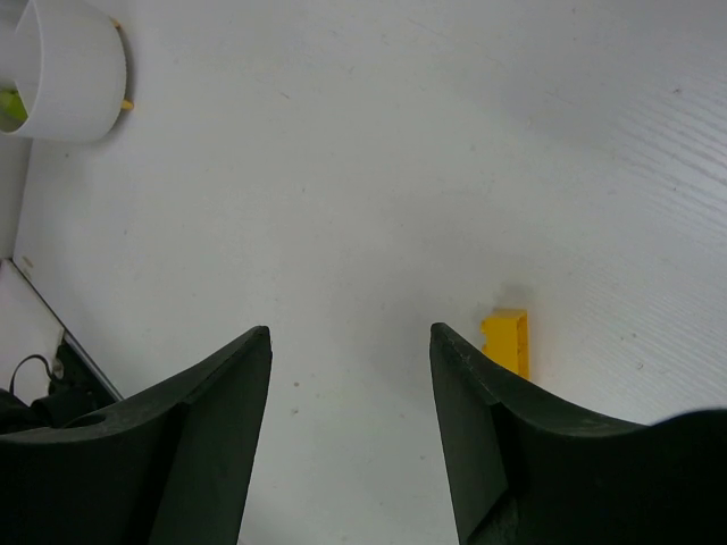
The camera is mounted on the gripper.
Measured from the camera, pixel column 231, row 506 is 105mm away.
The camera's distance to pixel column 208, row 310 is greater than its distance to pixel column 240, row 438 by 346mm.
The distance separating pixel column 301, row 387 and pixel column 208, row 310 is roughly 133mm.
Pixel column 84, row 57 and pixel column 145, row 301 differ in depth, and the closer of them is pixel column 84, row 57.
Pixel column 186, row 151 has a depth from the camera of 448mm.
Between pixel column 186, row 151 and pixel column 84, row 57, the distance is 123mm.
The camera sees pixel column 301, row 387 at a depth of 403mm.
